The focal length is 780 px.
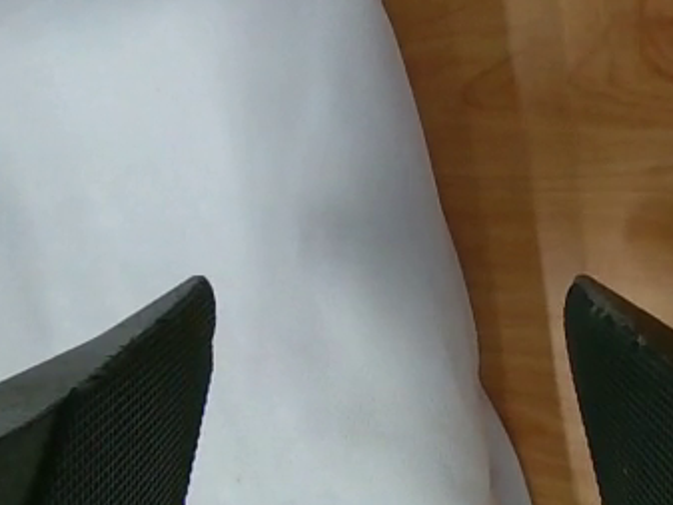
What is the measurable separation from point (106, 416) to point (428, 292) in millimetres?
77

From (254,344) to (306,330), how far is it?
16 mm

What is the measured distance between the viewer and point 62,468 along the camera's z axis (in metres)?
0.086

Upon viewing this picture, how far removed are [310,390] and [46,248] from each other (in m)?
0.095

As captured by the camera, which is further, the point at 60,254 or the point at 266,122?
the point at 60,254

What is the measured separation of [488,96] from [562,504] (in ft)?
0.326

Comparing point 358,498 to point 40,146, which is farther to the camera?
point 40,146

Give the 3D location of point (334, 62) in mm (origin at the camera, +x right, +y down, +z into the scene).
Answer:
(0, -36, 146)

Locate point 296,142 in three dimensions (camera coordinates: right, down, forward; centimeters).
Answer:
(-0.8, -2.2, 15.6)

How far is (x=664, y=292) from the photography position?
157 millimetres

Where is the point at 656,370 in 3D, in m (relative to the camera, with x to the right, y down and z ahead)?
(0.041, 0.015, 0.097)

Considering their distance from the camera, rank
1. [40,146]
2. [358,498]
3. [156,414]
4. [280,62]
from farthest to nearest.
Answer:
[40,146]
[358,498]
[280,62]
[156,414]

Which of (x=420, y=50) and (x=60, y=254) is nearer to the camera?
(x=420, y=50)

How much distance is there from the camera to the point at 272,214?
0.165 metres

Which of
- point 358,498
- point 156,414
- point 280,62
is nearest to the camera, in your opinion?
point 156,414

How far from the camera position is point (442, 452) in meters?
0.164

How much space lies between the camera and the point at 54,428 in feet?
0.279

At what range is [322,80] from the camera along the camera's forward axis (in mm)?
149

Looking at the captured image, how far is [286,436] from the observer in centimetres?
18.2

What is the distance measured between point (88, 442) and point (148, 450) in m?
0.022

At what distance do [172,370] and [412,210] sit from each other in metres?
0.057

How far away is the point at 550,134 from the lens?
0.160 metres

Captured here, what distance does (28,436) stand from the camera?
8.0 cm
